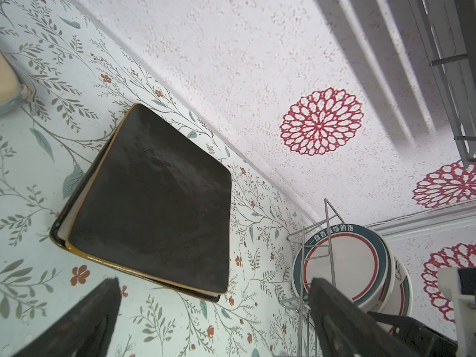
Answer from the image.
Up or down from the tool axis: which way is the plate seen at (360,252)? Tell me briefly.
The gripper should go down.
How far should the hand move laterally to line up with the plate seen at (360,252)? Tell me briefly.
Approximately 26.0 centimeters to the right.
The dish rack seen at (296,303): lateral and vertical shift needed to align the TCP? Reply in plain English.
Needs 16.9 centimeters to the right and 31.8 centimeters down to point at the dish rack seen at (296,303).
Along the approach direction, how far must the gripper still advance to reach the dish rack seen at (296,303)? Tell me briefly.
About 19.5 centimeters along the axis.
